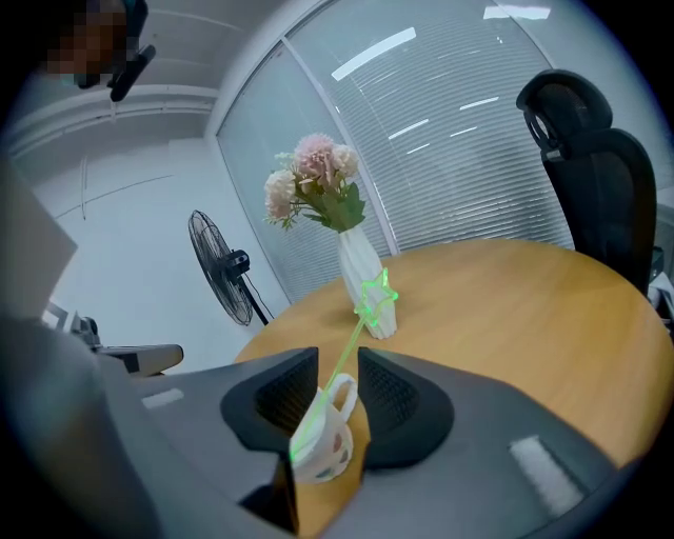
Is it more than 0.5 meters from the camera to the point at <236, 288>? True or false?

True

